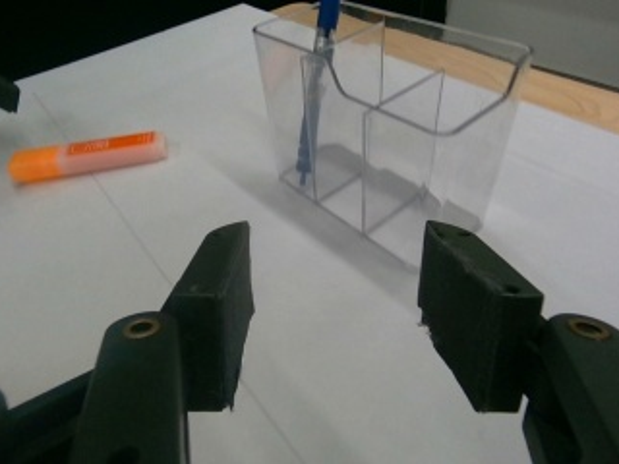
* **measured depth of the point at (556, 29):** 1445 mm
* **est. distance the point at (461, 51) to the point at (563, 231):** 117 mm
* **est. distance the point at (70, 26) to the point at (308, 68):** 959 mm
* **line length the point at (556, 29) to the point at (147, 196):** 1638 mm
